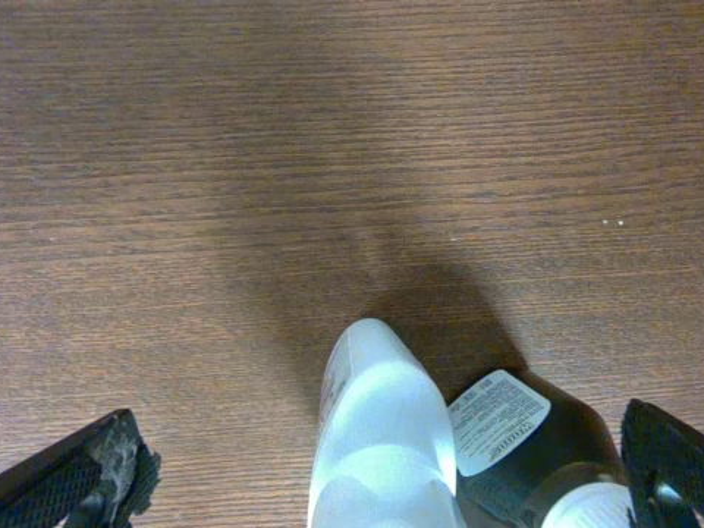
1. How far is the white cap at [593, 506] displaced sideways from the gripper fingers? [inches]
right: 2.2 in
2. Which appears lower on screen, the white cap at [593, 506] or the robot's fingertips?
the white cap at [593, 506]
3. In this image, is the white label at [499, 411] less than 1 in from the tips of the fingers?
nope
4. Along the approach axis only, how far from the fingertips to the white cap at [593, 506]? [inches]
0.4 in
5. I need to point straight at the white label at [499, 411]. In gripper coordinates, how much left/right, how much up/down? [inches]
right: 1.8 in, then down: 1.7 in
